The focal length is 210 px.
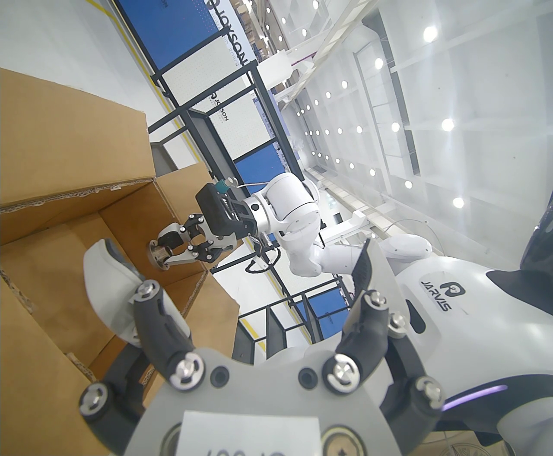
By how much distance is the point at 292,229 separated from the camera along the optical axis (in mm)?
396

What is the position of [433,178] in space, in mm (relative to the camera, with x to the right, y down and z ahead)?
(4056, -1264, 4778)

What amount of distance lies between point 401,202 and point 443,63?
336.7 centimetres

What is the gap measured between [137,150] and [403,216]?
22.223ft

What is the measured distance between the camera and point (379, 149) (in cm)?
557.2

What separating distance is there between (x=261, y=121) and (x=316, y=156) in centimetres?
477.6

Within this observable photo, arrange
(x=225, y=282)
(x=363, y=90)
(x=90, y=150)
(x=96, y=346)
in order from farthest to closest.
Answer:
(x=363, y=90), (x=225, y=282), (x=96, y=346), (x=90, y=150)

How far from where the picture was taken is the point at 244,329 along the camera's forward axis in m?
0.61

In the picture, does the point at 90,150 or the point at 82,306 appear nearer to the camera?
the point at 90,150

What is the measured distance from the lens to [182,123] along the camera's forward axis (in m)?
2.80

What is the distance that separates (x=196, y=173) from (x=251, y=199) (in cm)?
18.3

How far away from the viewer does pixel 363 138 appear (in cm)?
589.9

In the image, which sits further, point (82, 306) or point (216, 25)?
point (216, 25)

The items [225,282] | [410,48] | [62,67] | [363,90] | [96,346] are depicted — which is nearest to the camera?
[96,346]

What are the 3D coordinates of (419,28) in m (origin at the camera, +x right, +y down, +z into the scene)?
(2.870, -3.768, 3.417)

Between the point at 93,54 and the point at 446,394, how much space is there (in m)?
2.77

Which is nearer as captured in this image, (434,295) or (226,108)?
(434,295)

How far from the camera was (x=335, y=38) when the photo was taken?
4379mm

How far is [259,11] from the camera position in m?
4.74

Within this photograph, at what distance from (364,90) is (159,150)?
5.81 meters

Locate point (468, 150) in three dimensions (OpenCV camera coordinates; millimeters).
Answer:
(4062, -1604, 3825)

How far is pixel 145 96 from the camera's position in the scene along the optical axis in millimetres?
2192

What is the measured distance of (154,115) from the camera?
2188mm
